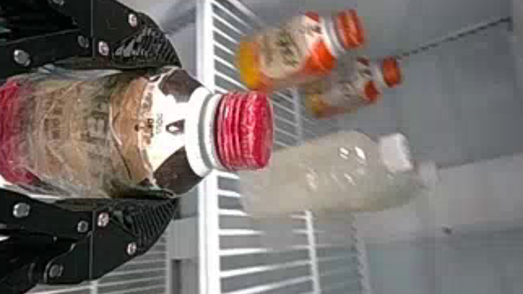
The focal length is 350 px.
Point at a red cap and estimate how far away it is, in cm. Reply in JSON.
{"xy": [244, 112], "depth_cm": 15.8}
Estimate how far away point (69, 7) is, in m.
0.12
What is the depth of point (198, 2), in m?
0.38
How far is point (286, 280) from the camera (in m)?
0.37
